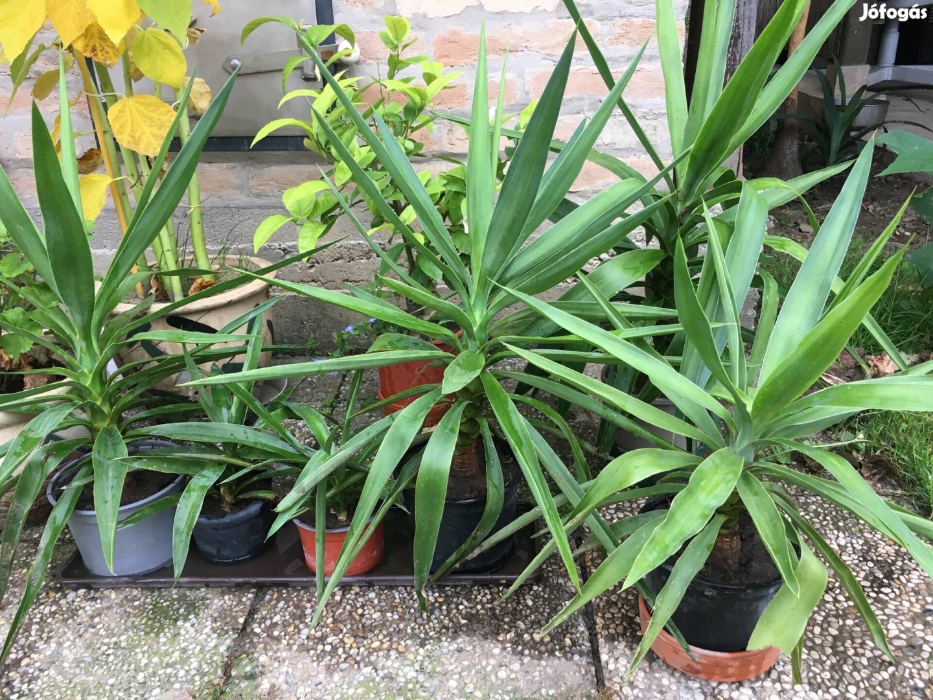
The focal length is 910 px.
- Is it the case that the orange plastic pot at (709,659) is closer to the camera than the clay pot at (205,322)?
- Yep
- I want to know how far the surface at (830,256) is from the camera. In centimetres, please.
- About 90.4 centimetres
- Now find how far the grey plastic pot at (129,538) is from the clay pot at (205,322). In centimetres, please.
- About 37.1 centimetres
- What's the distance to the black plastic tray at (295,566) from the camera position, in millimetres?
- About 1166 millimetres
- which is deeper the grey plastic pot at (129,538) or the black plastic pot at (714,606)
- The grey plastic pot
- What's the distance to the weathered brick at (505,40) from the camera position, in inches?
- About 57.6 inches
